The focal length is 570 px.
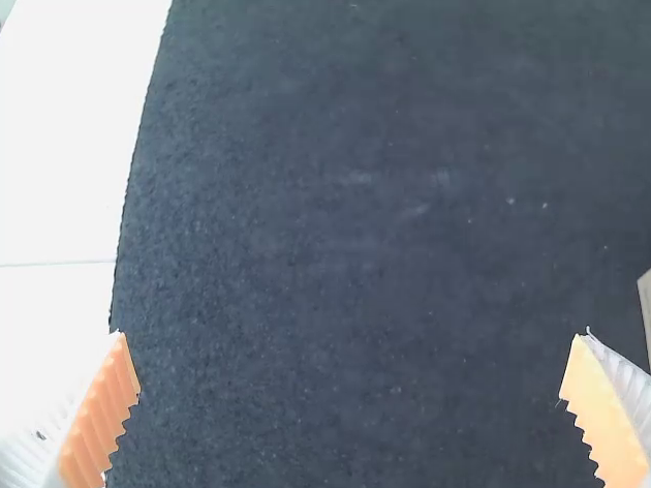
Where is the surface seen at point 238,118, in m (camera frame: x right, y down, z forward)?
(-0.070, -0.099, 0.439)

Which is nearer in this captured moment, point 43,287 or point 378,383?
point 378,383

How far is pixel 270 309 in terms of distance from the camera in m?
0.375

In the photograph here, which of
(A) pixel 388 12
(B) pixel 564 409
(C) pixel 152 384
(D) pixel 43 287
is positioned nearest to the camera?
(B) pixel 564 409

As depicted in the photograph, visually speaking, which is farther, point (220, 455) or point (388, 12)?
point (388, 12)

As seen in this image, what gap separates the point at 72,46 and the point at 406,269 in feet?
1.393

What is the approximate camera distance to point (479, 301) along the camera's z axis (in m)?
0.366

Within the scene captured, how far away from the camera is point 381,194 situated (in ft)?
1.317

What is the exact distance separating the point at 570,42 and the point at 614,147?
118mm

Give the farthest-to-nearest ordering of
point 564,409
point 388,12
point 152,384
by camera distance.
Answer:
point 388,12
point 152,384
point 564,409

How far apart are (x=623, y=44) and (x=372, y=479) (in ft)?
1.459

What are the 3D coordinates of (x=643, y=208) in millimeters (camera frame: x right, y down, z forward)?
(246, -29, 383)

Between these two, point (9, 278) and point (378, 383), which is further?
point (9, 278)

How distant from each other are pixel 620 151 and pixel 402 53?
7.89 inches

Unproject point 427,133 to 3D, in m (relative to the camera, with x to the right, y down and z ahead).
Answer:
(0.076, -0.083, 0.419)

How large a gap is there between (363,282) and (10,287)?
0.296 m

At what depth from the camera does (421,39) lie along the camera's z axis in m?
0.459

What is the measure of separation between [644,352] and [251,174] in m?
0.315

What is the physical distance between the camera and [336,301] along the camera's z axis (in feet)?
1.225

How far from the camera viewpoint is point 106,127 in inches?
18.26

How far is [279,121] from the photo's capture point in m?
0.433

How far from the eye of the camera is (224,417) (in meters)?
0.348

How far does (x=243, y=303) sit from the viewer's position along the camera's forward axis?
37.8cm
